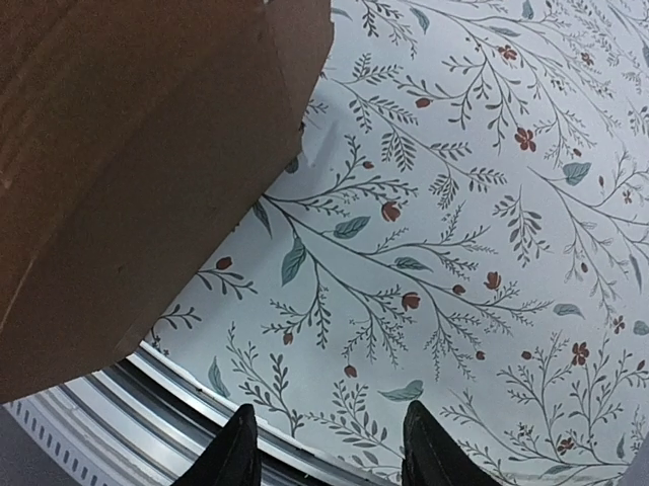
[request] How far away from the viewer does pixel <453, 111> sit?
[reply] 215 mm
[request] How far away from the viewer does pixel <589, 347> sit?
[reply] 199 mm
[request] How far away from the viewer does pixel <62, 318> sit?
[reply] 94 mm
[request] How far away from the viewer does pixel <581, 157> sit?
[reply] 210 mm
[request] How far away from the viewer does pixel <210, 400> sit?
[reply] 204 mm
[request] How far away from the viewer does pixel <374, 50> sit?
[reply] 220 mm
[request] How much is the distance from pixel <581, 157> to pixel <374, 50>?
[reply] 177 mm
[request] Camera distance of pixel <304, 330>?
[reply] 206 mm
